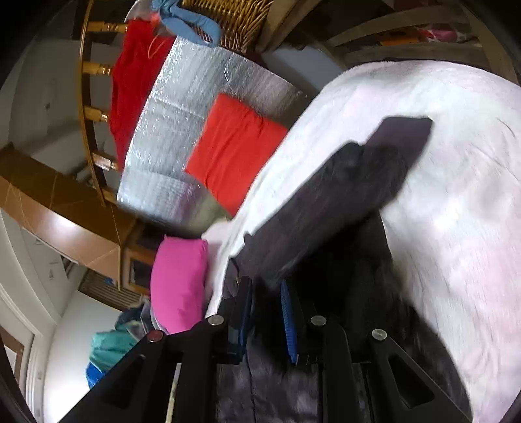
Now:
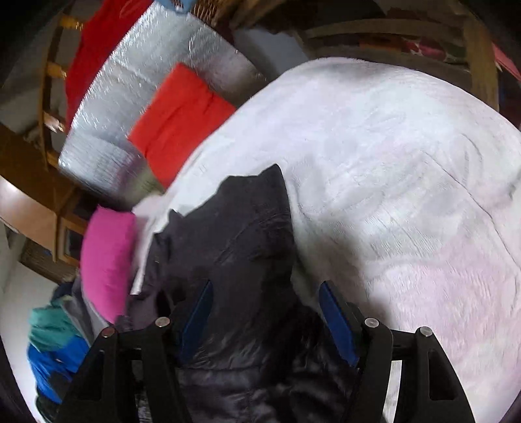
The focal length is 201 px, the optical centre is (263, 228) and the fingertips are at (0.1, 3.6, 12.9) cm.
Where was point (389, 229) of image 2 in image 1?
[456, 221]
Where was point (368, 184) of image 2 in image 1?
[431, 185]
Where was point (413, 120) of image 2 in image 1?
[456, 116]
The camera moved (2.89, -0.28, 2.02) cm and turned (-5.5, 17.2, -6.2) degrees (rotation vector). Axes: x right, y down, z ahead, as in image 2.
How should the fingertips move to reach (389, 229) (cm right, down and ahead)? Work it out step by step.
Match in image 1: (456, 221)
Lens distortion: too large to triangulate
Depth by eye: about 14.7 cm
Right of the camera: about 10.8 cm
Down from the camera: about 0.1 cm
Offset = (right, down, depth) - fingertips = (10.8, 0.1, 14.7) - (0.1, 3.6, 12.9) = (10.7, -3.5, 1.8) cm
Between the fingers? no
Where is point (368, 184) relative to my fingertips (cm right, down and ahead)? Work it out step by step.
Match in image 1: (431, 185)
Lens distortion: too large to triangulate
Depth by eye: about 17.5 cm
Right of the camera: about 10.4 cm
Down from the camera: about -4.3 cm
Offset = (right, down, depth) - fingertips = (10.4, -4.3, 17.5) - (0.1, 3.6, 12.9) = (10.3, -7.9, 4.6) cm
Between the fingers? no
